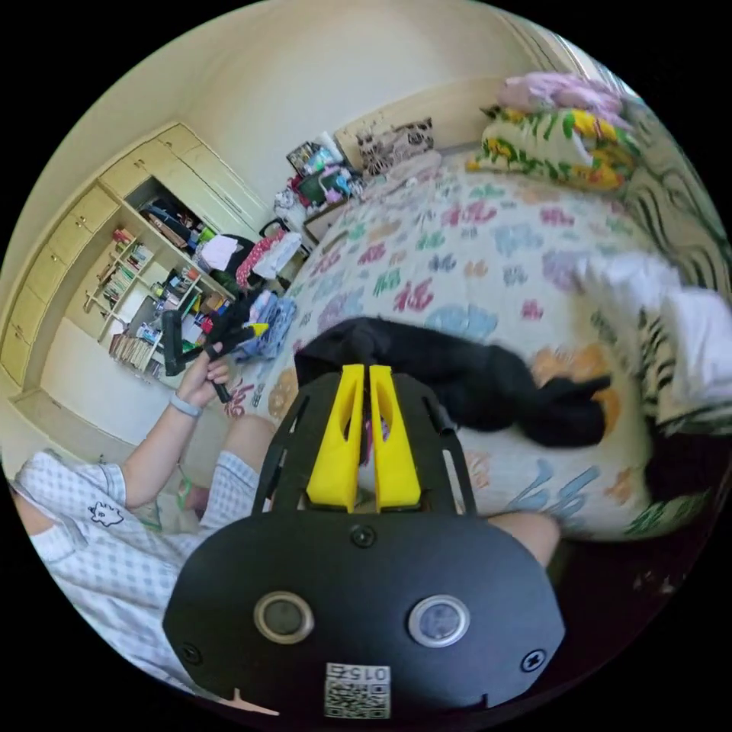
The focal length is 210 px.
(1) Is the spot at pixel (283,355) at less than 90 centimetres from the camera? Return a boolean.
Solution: true
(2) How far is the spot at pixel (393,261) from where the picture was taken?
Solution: It's 61.2 centimetres away.
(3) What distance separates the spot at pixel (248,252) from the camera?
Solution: It's about 149.2 centimetres away.
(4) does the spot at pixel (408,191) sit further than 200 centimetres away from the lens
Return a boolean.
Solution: false
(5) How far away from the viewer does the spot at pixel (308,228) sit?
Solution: About 164.3 centimetres.
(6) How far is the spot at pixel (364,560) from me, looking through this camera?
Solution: I'd estimate 3.9 centimetres.
